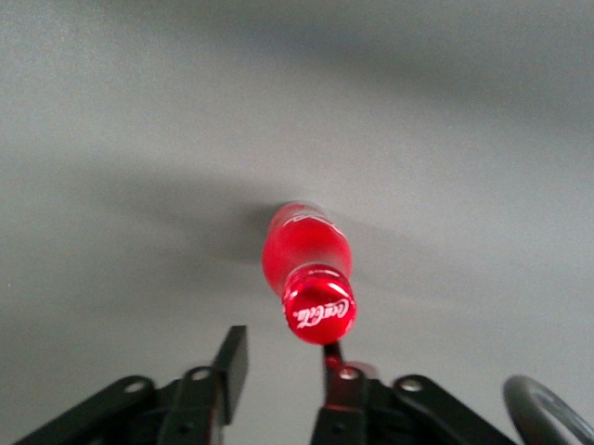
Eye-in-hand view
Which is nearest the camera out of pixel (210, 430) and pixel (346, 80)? pixel (210, 430)
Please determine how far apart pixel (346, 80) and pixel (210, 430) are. ~0.252 m
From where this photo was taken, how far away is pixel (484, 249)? ~0.308 m
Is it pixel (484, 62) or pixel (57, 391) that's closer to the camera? pixel (484, 62)
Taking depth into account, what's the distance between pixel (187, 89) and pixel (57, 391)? ~0.302 m
